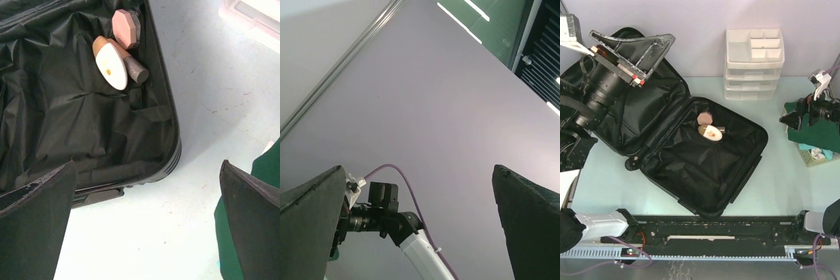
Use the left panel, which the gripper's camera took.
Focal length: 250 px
Lateral offset, tool tip to the luggage seen at 46,105 in mm?
Answer:
For the luggage seen at 46,105: 197 millimeters left.
How much farther forward along the gripper's pointing direction is the luggage seen at 46,105 than the fingertips in mm?
Answer:
276 millimeters forward.
